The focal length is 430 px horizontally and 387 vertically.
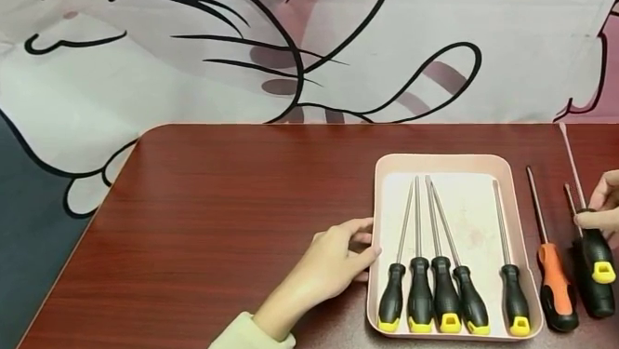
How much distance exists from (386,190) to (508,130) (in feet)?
0.849

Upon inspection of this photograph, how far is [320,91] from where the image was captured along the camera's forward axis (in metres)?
0.666

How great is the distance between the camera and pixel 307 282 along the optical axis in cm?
44.5

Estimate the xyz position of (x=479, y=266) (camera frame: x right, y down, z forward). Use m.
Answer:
(0.209, 0.126, 0.522)

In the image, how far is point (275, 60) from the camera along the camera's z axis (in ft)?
2.038

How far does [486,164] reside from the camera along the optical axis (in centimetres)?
62.3

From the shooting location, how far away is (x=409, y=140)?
0.697 m

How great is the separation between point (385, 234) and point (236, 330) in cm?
23.3

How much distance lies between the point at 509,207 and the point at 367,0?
34.2 cm

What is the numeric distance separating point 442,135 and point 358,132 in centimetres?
14.2

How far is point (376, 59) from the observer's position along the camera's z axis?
0.585m

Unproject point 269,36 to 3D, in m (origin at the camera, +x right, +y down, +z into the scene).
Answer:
(-0.052, -0.205, 0.579)

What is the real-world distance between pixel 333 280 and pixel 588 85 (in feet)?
1.594

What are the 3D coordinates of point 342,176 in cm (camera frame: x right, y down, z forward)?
(5.1, 0.2, 66.7)

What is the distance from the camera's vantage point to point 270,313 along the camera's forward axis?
1.417 ft

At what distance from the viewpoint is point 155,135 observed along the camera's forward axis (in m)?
0.789

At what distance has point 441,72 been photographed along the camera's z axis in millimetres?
592
